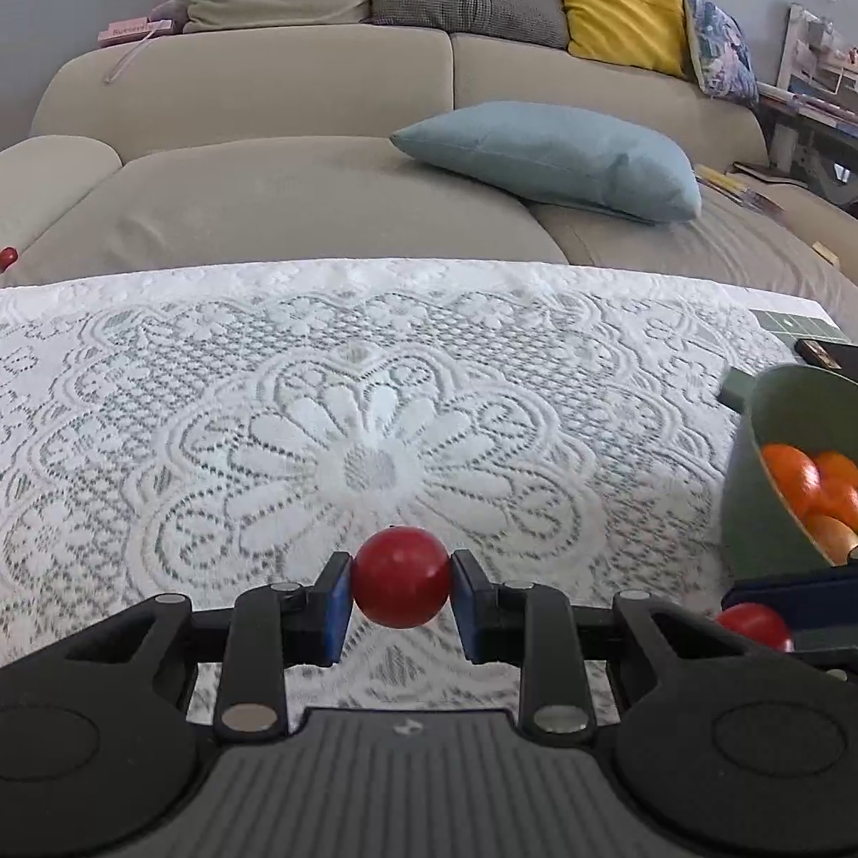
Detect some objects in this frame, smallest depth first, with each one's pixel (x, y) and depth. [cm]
1. orange fruit: [793, 473]; 19.7 cm
2. light blue pillow: [563, 156]; 63.2 cm

